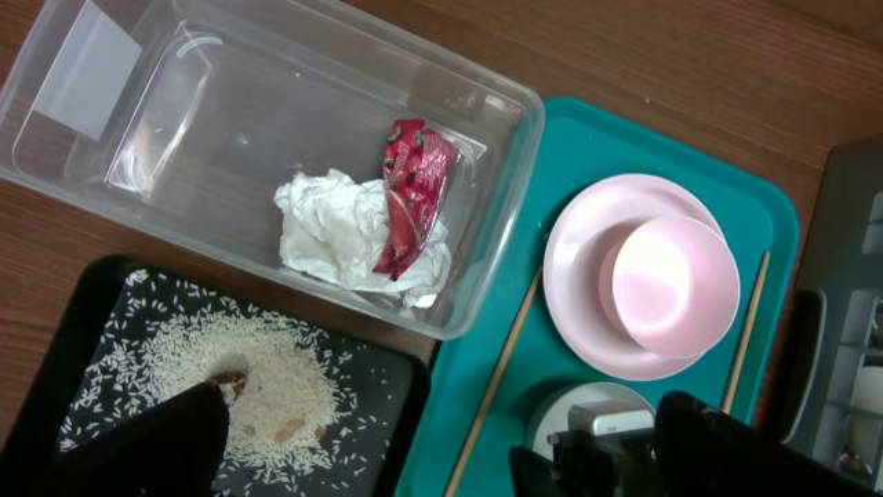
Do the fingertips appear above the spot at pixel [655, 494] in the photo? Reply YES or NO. YES.
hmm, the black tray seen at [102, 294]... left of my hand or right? Left.
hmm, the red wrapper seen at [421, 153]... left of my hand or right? Left.
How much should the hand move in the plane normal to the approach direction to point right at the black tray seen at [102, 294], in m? Left 0.270 meters / down 0.115 meters.
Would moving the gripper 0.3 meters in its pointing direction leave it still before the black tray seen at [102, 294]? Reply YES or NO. NO.
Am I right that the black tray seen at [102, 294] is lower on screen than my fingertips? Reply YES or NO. NO.
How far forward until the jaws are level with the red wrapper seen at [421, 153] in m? ~0.285 meters.
